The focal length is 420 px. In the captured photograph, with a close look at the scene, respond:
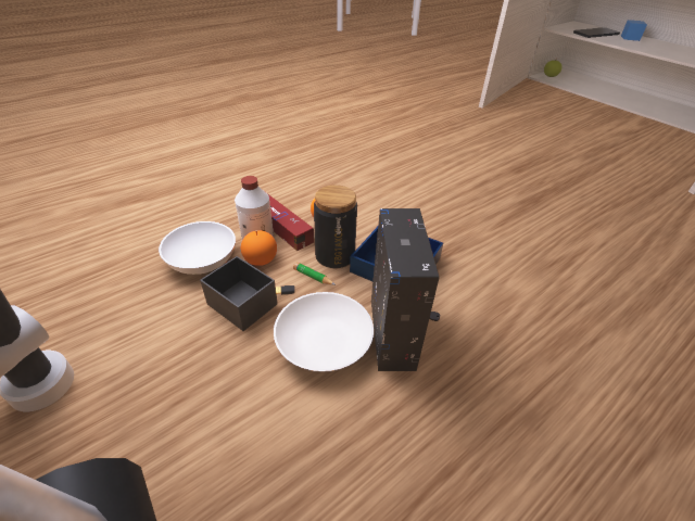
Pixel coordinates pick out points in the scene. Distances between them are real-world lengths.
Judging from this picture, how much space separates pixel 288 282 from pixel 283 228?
126 mm

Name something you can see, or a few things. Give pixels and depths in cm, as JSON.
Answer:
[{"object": "box", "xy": [402, 289], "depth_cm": 51.5}, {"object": "bowl", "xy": [323, 331], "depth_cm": 68.4}, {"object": "bin", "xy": [238, 290], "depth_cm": 74.9}, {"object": "bottle", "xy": [253, 207], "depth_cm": 78.0}]

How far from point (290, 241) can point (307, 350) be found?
0.263 meters

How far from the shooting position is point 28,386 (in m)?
0.561

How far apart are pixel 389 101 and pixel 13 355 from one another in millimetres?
1270

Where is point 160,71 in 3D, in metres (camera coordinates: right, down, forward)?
(-0.721, -0.730, 1.607)

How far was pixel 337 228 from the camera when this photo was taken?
2.400ft

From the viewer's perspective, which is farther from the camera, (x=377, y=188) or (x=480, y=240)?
(x=377, y=188)

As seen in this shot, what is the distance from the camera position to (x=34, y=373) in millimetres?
555

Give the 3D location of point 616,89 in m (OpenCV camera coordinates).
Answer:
(1.011, -0.644, 1.570)

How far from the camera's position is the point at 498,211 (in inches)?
37.92

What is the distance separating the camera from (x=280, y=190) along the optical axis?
1003mm

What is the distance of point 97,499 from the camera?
0.283m

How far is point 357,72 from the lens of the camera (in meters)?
1.660

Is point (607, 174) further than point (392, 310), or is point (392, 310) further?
point (607, 174)

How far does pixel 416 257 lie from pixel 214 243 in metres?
0.469

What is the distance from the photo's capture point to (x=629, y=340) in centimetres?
69.3

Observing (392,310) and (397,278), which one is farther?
(392,310)
